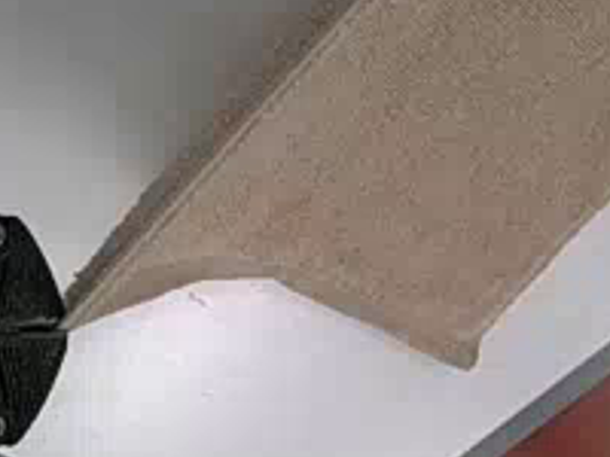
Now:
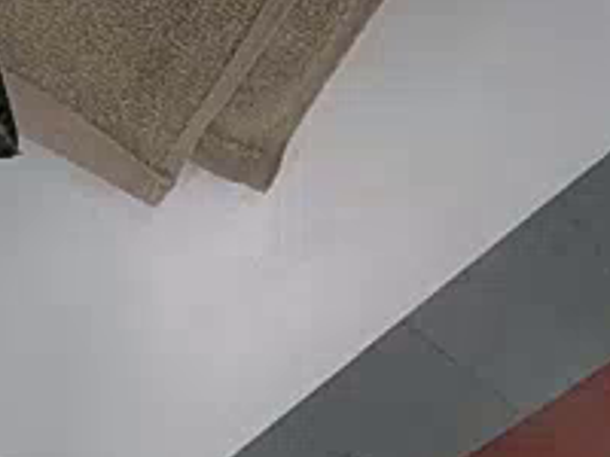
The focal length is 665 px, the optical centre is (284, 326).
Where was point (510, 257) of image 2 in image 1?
hidden
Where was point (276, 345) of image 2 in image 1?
[410, 452]
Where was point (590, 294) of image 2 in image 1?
hidden
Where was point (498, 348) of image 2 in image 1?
hidden
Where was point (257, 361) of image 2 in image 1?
out of view
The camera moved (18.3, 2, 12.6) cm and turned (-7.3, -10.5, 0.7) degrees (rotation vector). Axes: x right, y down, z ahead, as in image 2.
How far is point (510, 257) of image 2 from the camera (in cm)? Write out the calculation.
Same point in image 1: hidden, so can't triangulate
Depth ≈ 149.4 cm
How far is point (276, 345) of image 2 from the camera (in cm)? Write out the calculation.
Same point in image 1: (410, 452)
Lens distortion: small
Without the rotation = (410, 452) rotated by (7.3, 10.5, -0.7) degrees = (540, 368)
Shift in x = 540 - 276 = 264 px
Pixels from centre = 540 - 284 = 256 px
Depth = (focal length * move right - pixels from centre * move ahead) / shift = (665 * 18.3 - 256 * 12.6) / 264 = (12169.5 - 3225.6) / 264 = 8943.9 / 264 = 33.9 cm
